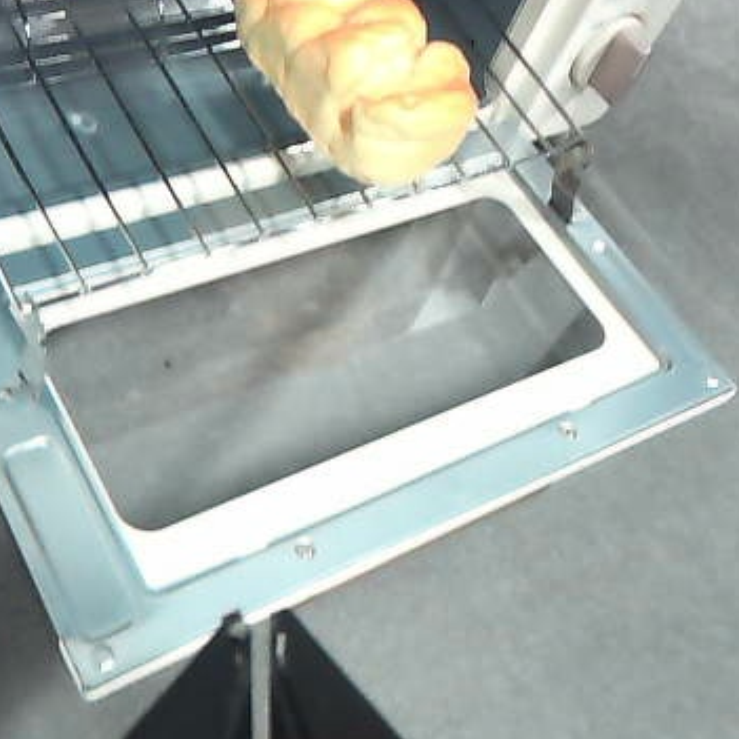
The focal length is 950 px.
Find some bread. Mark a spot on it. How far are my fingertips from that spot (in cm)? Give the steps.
Where the fingertips would meet: pixel (261, 604), depth ≈ 13.3 cm
Bread: pixel (384, 100), depth ≈ 34.3 cm
Forward = object depth − fingertip depth = 34.3 − 13.3 = 21.0 cm
Right of the fingertips ≈ 4.4 cm
Down from the fingertips ≈ -13.8 cm
Total distance = √(forward² + right² + down²) = √(21.0² + 4.4² + (-13.8)²) = 25.5 cm
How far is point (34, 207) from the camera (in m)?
0.350
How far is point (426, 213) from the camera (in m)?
0.456
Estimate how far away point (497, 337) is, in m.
0.445
